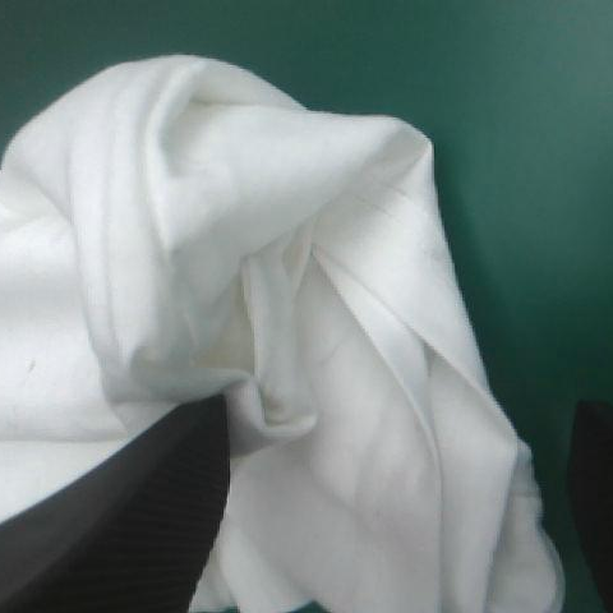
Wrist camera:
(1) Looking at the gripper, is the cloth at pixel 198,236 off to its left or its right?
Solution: Left.
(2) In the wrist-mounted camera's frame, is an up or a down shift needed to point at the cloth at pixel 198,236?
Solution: Up, in the image.
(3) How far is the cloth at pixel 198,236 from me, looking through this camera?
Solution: It's roughly 11.0 cm from the lens.
